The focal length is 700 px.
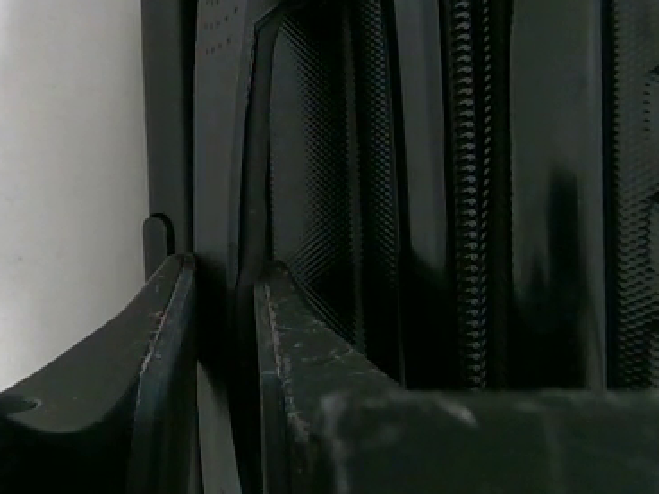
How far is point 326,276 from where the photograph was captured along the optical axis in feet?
0.52

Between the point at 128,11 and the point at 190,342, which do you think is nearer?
the point at 190,342

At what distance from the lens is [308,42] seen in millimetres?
157

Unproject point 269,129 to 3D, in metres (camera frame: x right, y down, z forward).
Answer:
(-0.013, -0.025, 0.149)

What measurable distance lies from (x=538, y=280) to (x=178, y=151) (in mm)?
101

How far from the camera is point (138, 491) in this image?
0.07m

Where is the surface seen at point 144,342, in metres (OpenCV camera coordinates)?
(-0.025, 0.013, 0.094)

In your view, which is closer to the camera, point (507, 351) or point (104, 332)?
point (104, 332)

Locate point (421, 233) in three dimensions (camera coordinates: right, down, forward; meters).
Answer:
(0.018, -0.003, 0.146)

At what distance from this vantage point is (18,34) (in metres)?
0.17

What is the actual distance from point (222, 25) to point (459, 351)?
0.08 metres

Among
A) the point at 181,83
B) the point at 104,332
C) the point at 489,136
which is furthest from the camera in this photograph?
the point at 181,83

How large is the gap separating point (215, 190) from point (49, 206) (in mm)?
61

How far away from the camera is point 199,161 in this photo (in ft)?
0.50

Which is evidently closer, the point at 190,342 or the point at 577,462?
the point at 577,462

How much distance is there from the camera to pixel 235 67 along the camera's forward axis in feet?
0.47

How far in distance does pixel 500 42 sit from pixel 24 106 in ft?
0.39

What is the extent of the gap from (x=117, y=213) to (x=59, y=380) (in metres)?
0.12

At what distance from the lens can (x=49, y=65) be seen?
178 mm

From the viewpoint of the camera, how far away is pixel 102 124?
0.19 metres

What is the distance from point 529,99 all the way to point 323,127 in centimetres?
4.6

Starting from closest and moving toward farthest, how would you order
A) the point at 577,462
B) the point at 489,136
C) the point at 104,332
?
1. the point at 577,462
2. the point at 104,332
3. the point at 489,136

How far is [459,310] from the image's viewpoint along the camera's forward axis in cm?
14.3
